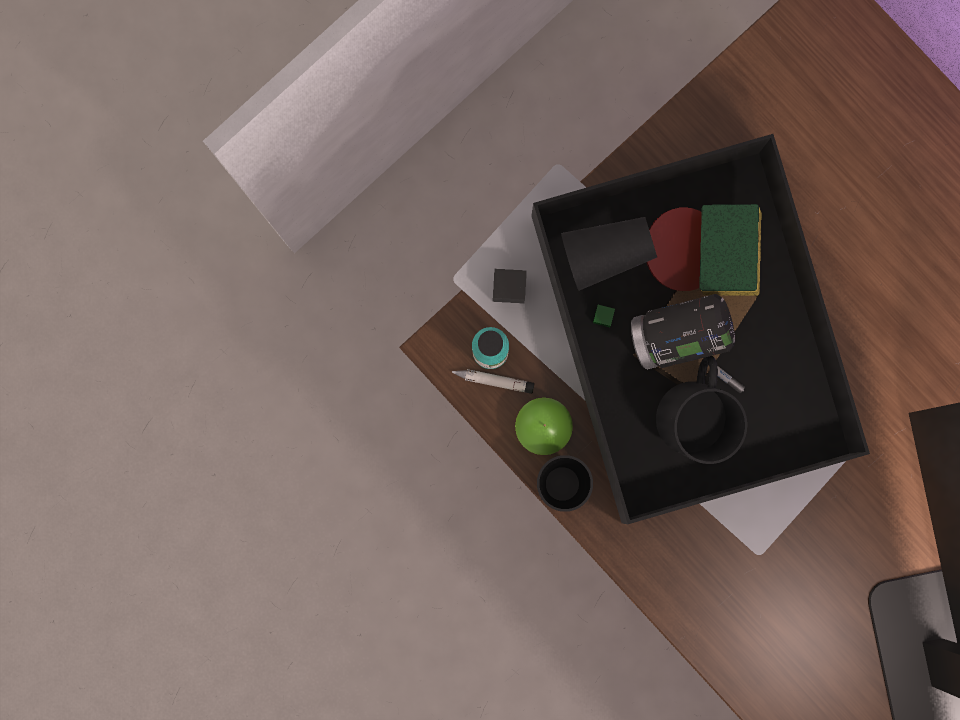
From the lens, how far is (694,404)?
2.602 meters

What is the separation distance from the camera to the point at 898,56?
2.696 meters

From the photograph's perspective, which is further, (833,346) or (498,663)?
(498,663)

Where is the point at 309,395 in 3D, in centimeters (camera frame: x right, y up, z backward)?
(-27.3, -5.7, -343.2)

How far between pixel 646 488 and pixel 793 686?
304mm

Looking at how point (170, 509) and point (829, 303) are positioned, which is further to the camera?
point (170, 509)

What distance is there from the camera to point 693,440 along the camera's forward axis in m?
2.606

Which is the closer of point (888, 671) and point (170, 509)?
point (888, 671)

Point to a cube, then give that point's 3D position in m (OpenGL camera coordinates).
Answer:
(603, 315), at (0.153, 0.055, -2.650)

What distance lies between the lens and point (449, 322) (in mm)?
2677

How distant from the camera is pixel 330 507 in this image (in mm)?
3420

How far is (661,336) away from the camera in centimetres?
252.7

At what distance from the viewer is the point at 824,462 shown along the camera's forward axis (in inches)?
101.97

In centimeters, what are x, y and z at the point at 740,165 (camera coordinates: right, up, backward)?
(32.7, 24.4, -268.4)

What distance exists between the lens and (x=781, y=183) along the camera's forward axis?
8.486 feet

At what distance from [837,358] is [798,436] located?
15.0 centimetres

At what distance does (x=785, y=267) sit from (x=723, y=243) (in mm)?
149

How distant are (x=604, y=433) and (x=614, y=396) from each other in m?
0.128

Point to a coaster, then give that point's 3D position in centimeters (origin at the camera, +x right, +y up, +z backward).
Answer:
[677,249], at (23.9, 13.4, -259.4)
